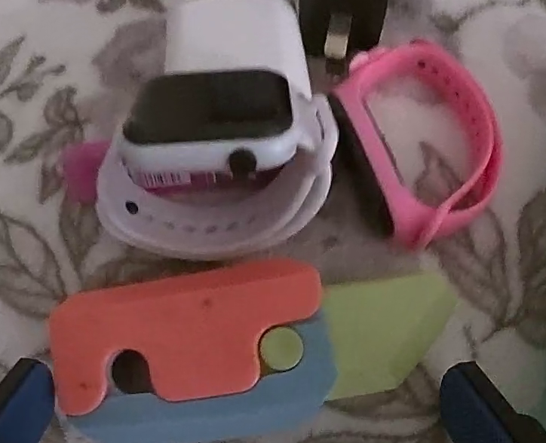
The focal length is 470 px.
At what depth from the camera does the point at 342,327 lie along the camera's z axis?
111mm

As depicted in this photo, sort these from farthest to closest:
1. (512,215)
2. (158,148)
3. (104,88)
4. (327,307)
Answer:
1. (104,88)
2. (512,215)
3. (327,307)
4. (158,148)

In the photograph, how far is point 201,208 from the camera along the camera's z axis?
13.4 cm

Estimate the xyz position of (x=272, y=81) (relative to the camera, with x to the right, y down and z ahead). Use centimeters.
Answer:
(0.0, -3.2, 10.4)

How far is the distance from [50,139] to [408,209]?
0.399 ft

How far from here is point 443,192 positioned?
0.447 feet

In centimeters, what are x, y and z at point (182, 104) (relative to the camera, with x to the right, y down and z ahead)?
(-2.0, -2.6, 9.8)

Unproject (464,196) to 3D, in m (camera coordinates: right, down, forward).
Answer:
(0.055, -0.007, 0.125)

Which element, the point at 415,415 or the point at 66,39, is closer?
the point at 415,415

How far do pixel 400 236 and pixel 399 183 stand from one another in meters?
0.015

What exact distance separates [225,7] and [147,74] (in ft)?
0.137

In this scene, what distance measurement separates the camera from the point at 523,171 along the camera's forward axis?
13.7 cm

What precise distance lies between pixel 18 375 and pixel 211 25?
0.358ft

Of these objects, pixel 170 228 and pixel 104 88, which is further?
pixel 104 88

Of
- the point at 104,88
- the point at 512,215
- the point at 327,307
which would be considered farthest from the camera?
the point at 104,88

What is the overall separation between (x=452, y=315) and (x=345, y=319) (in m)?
0.036

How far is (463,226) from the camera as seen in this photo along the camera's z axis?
0.132 metres

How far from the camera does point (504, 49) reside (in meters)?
0.152

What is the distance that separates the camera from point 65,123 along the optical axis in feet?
0.497

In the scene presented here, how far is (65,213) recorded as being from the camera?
0.140 meters

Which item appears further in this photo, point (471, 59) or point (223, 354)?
point (471, 59)

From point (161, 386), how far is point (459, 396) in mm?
71

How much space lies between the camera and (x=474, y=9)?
159mm
